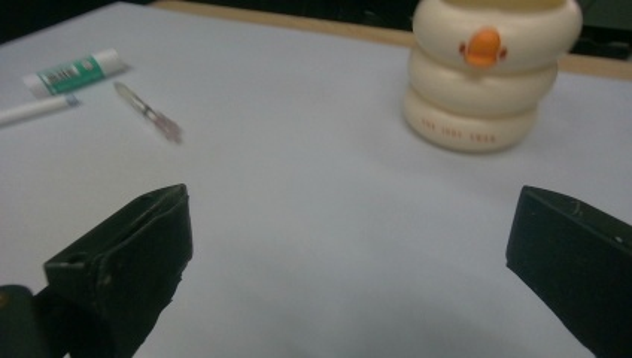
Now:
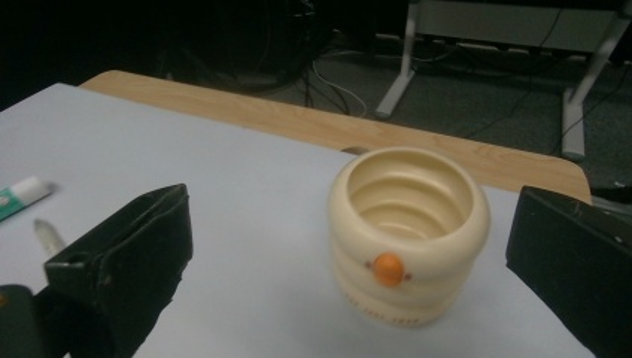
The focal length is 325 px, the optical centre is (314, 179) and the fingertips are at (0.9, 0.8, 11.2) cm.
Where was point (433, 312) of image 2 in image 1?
[513, 128]
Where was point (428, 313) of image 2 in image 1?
[508, 129]
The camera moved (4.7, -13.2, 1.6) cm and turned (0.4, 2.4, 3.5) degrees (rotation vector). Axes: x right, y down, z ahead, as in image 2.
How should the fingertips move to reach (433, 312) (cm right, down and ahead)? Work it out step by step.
Match in image 1: (513, 128)
Lens distortion: small
With the camera's turn undone = (513, 128) rotated by (-0.4, -2.4, -3.5) degrees = (491, 120)
Parallax in y = 120 - 312 = -192 px
Pixels from centre = 120 - 179 = -59 px
Depth = (focal length * move down - pixels from centre * move ahead) / parallax = (325 * (-13.2) - (-59) * 1.6) / (-192) = (-4290 - (-94.4)) / (-192) = -4195.6 / (-192) = 21.9 cm
Right of the camera = (x - centre x) * depth / focal length = (433 - 314) * 21.9 / 325 = 8.0 cm
Down from the camera = (y - centre y) * depth / focal length = (312 - 179) * 21.9 / 325 = 9.0 cm
From the fingertips = (right, down, depth) - fingertips = (8.0, 9.0, 21.9) - (0.9, 0.8, 11.2) = (7.1, 8.2, 10.7) cm
If I closed now, would that point be between the fingertips? no
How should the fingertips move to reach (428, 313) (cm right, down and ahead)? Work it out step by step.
Match in image 1: (508, 129)
Lens distortion: small
With the camera's turn undone = (508, 129) rotated by (-0.4, -2.4, -3.5) degrees = (487, 121)
Parallax in y = 121 - 313 = -192 px
Pixels from centre = 121 - 179 = -58 px
Depth = (focal length * move down - pixels from centre * move ahead) / parallax = (325 * (-13.2) - (-58) * 1.6) / (-192) = (-4290 - (-92.8)) / (-192) = -4197.2 / (-192) = 21.9 cm
Right of the camera = (x - centre x) * depth / focal length = (428 - 314) * 21.9 / 325 = 7.7 cm
Down from the camera = (y - centre y) * depth / focal length = (313 - 179) * 21.9 / 325 = 9.0 cm
From the fingertips = (right, down, depth) - fingertips = (7.7, 9.0, 21.9) - (0.9, 0.8, 11.2) = (6.8, 8.2, 10.7) cm
If I closed now, would that point be between the fingertips? no
